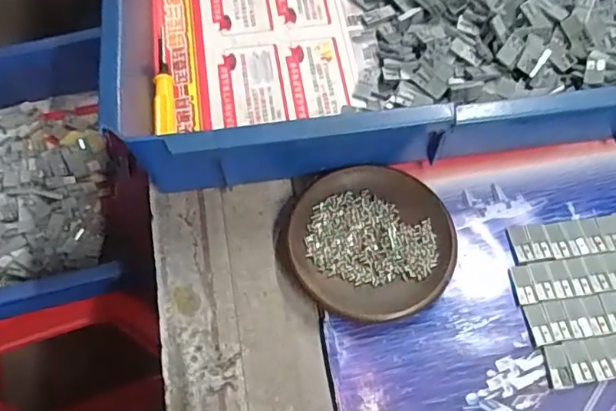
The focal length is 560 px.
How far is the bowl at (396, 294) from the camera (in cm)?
38.6
